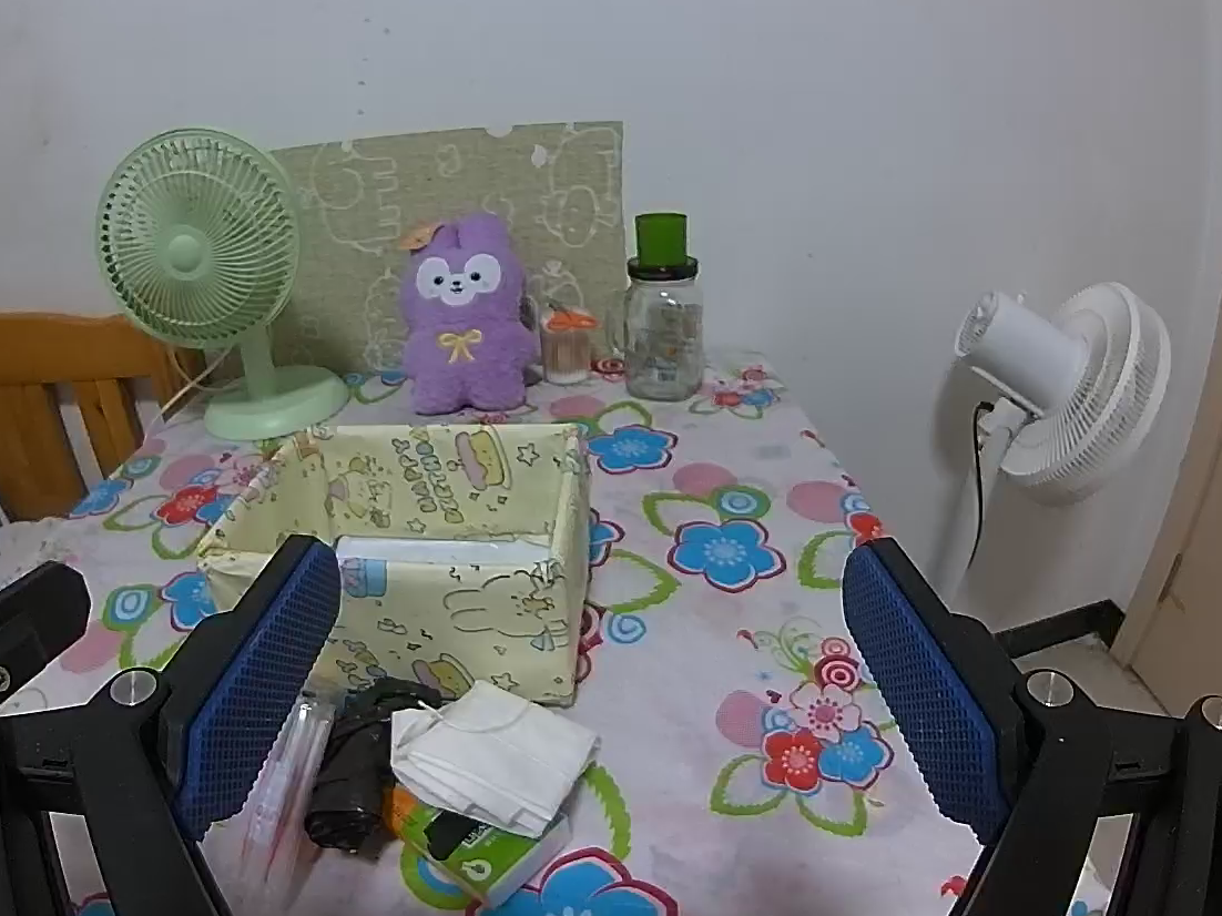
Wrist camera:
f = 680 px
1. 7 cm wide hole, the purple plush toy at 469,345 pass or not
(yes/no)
no
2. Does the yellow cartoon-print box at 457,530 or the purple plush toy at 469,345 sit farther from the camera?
the purple plush toy
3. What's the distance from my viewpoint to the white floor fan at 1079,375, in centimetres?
64.6 cm
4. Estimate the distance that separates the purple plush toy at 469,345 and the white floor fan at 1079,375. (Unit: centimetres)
69.1 cm
